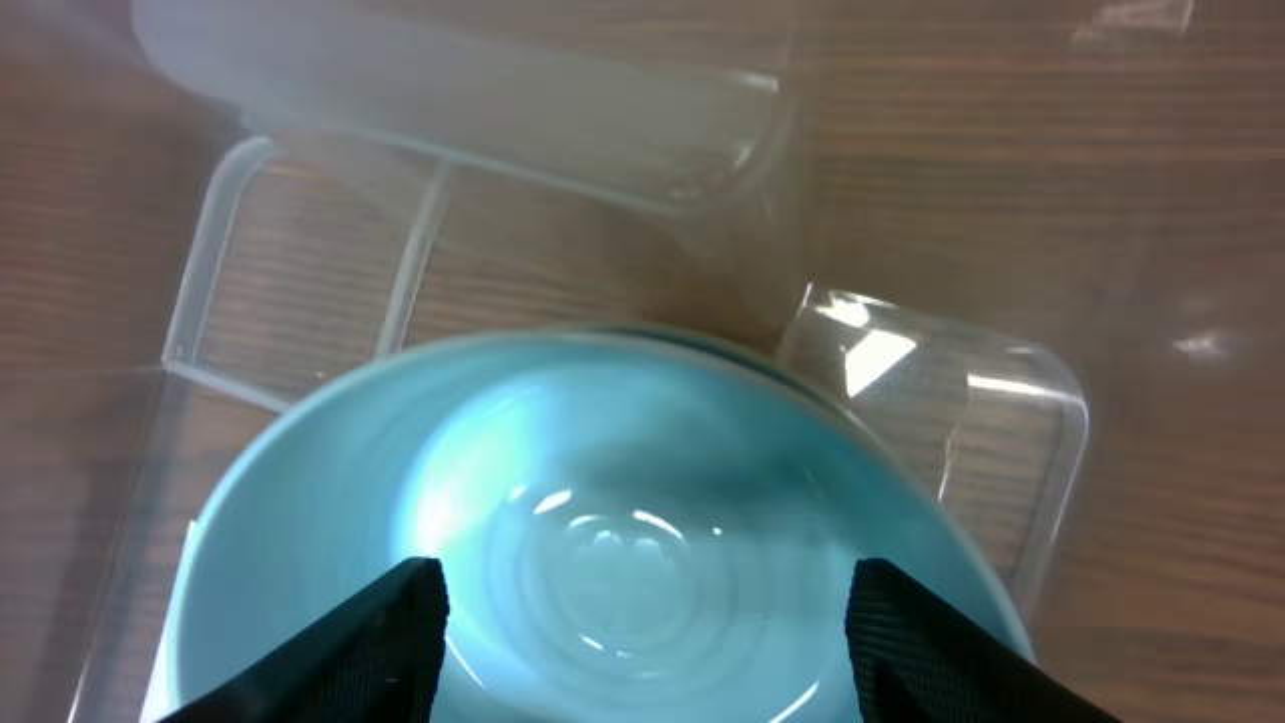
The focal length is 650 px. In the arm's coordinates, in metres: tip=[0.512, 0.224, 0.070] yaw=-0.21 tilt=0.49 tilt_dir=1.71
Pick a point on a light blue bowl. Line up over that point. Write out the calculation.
Light blue bowl: at (657, 571)
Where the gripper would land: (670, 537)
Error right in the picture ≈ -0.002 m
Error up in the picture ≈ -0.008 m
Picture right, in the arm's axes = (cos(yaw), sin(yaw)) = (cos(-0.21), sin(-0.21)) = (0.978, -0.208)
Picture up, in the arm's axes = (-sin(yaw), cos(yaw)) = (0.208, 0.978)
Move = error right × picture right + error up × picture up = -0.002 × (0.978, -0.208) + (-0.008) × (0.208, 0.978) = (-0.004, -0.007) m
New position = tip + move = (0.512, 0.224) + (-0.004, -0.007) = (0.508, 0.217) m
Distance to move = √((-0.004)² + (-0.007)²) = 0.008 m
Lined up already (within 0.02 m)? 0.008 < 0.02, so yes
